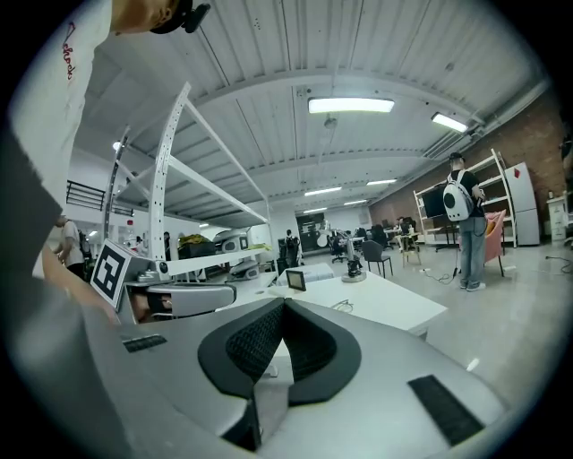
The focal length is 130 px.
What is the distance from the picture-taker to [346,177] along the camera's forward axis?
4.220 m

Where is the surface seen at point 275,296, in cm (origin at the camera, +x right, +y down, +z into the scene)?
(-6.3, 37.5, 70.2)

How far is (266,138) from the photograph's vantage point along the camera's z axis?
2.155 metres

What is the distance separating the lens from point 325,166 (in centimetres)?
335.7

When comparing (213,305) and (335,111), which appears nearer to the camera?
(213,305)

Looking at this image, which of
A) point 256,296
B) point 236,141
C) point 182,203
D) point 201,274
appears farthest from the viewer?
point 201,274

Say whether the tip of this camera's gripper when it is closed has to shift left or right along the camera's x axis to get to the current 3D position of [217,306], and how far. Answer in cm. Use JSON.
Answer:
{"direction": "left", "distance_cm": 6.8}

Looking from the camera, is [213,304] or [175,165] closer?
[213,304]

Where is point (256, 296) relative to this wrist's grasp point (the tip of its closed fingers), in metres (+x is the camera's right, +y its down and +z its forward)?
(-0.171, 0.345, 0.632)

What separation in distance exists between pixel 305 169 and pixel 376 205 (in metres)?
4.319

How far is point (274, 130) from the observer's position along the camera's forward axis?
78.36 inches

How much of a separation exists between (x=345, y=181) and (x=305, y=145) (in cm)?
263.5

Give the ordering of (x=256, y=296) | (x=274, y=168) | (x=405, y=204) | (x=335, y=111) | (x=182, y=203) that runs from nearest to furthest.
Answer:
(x=256, y=296), (x=182, y=203), (x=335, y=111), (x=274, y=168), (x=405, y=204)

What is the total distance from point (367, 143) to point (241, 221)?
10.428ft

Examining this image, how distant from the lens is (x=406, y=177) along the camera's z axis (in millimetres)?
3873

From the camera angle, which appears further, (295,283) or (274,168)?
(274,168)

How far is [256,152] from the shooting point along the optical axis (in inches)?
98.25

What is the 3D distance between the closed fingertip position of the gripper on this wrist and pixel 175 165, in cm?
65.7

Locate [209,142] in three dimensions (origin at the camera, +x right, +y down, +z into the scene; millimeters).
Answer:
(-578, -653, 833)

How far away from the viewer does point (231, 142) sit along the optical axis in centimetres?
206.0

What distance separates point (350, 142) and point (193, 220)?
3200mm

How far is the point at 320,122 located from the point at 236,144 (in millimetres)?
1540

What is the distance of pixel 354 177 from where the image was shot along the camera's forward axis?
4267 millimetres

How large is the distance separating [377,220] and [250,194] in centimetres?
588.0

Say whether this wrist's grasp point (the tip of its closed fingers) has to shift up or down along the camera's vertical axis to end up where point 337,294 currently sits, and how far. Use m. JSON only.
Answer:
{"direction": "down", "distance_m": 0.259}

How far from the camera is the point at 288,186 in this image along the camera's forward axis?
4320mm

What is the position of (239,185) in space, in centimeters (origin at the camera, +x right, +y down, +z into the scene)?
(-60.3, -55.8, 162.7)
